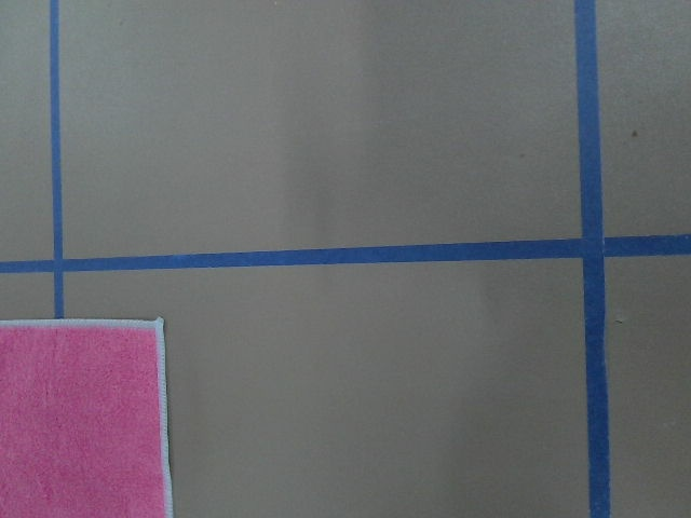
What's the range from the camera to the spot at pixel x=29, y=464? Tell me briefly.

418mm, roughly.

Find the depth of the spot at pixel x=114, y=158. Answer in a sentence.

The depth is 389mm.

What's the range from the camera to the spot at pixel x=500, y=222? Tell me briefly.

Looks like 280mm.

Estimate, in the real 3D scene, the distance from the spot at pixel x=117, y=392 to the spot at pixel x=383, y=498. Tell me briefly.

Roughly 219mm in a straight line.

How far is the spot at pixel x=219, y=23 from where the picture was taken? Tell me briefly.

354mm or so.

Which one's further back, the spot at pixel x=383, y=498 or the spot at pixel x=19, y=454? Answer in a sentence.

The spot at pixel x=19, y=454 is farther.

